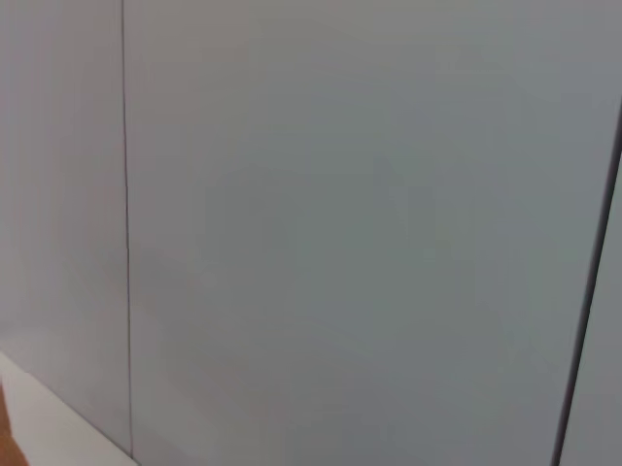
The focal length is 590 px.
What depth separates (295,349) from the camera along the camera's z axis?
41.8 cm

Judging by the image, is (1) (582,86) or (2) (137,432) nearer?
(1) (582,86)

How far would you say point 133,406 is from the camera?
1.952 feet

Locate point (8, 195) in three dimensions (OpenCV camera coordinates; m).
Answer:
(-0.376, -0.047, 0.722)

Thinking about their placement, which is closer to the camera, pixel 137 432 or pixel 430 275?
pixel 430 275

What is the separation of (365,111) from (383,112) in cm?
1.2

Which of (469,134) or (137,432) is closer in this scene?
(469,134)

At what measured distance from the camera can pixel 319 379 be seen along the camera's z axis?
1.335 ft

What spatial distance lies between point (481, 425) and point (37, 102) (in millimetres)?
548

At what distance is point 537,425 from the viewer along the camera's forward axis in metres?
0.30

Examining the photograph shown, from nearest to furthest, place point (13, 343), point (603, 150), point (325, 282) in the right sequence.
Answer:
point (603, 150) < point (325, 282) < point (13, 343)

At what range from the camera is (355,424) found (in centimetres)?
39.1

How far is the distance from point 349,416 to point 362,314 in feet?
0.24

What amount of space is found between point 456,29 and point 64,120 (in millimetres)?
437

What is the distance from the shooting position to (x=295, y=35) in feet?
1.22

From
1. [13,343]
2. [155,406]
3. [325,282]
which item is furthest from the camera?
[13,343]

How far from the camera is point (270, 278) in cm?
42.3

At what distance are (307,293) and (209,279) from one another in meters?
0.11

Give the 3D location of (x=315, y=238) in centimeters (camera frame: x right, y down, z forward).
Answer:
(-0.1, 0.3, 38.6)

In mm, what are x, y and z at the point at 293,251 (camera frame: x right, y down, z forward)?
(-16, 12, 403)

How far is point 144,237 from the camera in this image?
530 mm

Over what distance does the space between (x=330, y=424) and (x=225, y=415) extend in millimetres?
121

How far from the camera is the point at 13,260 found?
74.4cm
